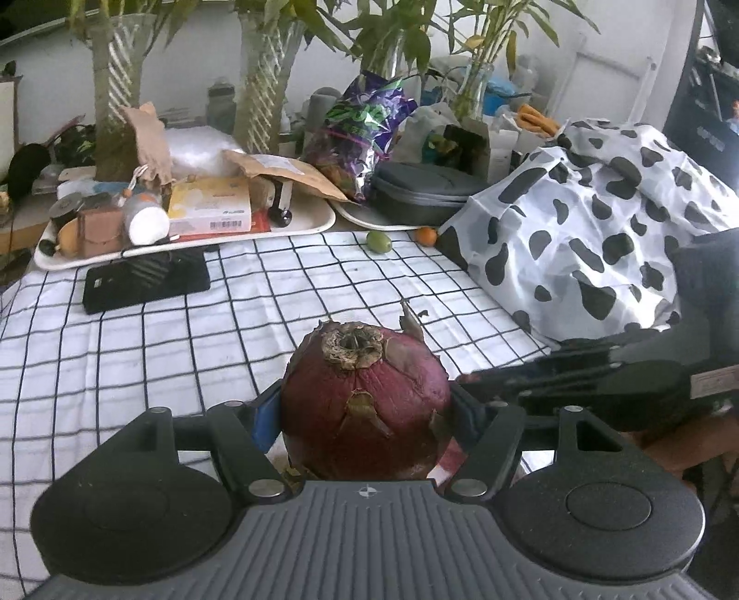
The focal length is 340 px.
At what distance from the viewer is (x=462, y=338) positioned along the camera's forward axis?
1.190 feet

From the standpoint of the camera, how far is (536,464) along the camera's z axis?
257 millimetres

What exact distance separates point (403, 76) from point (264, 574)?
0.562 meters

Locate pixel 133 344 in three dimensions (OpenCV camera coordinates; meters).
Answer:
(-0.210, 0.033, 0.255)

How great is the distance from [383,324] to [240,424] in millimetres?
271

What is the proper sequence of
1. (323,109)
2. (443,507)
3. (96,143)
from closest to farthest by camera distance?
(443,507), (96,143), (323,109)

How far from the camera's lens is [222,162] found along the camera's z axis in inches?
16.78

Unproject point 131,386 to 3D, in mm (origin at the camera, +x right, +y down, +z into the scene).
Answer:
(-192, 64, 227)

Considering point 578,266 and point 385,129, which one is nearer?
point 578,266

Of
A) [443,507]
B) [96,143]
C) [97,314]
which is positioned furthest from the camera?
[96,143]

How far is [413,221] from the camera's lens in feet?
1.604

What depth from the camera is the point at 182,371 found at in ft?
0.830

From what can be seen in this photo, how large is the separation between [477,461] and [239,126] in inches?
21.42

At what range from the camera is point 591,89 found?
0.843 meters

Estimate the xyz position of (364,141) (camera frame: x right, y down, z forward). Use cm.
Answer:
(-0.5, -24.3, 46.3)

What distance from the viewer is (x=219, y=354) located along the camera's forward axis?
0.277m

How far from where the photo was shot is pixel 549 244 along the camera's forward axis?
1.457 ft

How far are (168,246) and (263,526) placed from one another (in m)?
0.373

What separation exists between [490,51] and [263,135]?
507 mm

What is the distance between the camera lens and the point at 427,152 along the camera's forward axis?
62.1 centimetres

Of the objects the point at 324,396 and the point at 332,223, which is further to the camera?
the point at 332,223

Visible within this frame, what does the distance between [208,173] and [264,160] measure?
89mm

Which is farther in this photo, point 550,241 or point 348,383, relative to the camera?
point 550,241
